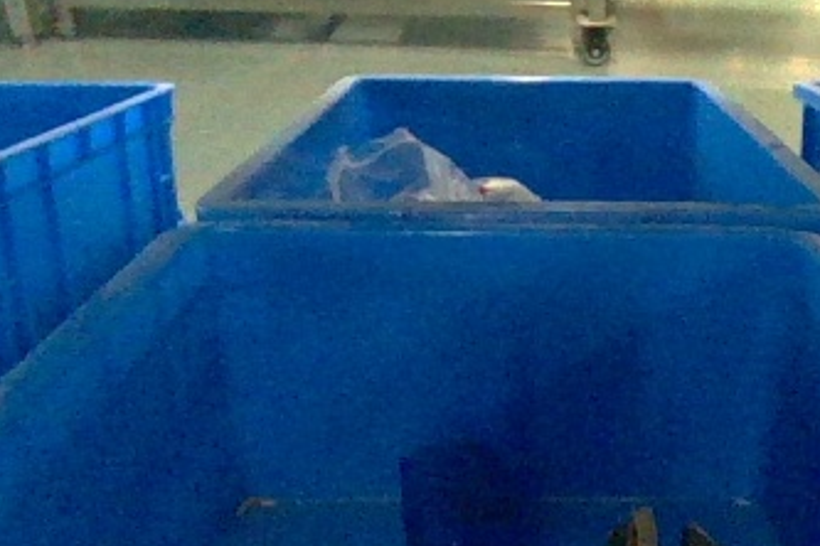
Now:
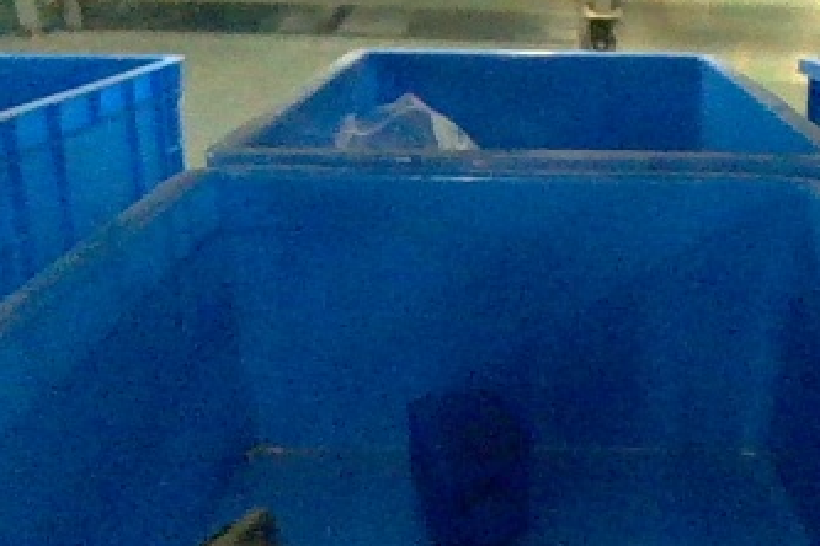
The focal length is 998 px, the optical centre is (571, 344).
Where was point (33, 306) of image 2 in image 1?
[17, 397]
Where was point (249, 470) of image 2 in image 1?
[241, 526]
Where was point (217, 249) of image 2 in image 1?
[207, 306]
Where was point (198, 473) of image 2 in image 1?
[188, 536]
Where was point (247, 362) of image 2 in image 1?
[238, 417]
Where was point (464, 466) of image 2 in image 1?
[456, 529]
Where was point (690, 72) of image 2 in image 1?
[685, 100]
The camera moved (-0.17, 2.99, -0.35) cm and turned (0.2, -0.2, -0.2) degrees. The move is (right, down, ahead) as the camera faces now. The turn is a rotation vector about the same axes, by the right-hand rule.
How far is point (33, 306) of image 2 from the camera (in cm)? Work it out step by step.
Same point in image 1: (17, 397)
Lens distortion: small
With the camera's turn undone = (17, 397) rotated by (-0.2, 0.2, 0.2) degrees = (21, 398)
Disparity in y = 398 − 306 = 92 px
Pixels from centre = 398 − 344 = 54 px
Depth = (focal length × move down − pixels from centre × move ahead) / disparity = (998 × 2.99 − 54 × (-0.35)) / 92 = (2984.02 − (-18.9)) / 92 = 3002.92 / 92 = 32.6 cm
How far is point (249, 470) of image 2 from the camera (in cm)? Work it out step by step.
Same point in image 1: (241, 526)
Lens distortion: small
With the camera's turn undone = (241, 526) rotated by (-0.2, 0.2, 0.2) degrees = (244, 528)
Disparity in y = 528 − 470 = 58 px
Pixels from centre = 528 − 344 = 184 px
Depth = (focal length × move down − pixels from centre × move ahead) / disparity = (998 × 2.99 − 184 × (-0.35)) / 58 = (2984.02 − (-64.4)) / 58 = 3048.42 / 58 = 52.6 cm
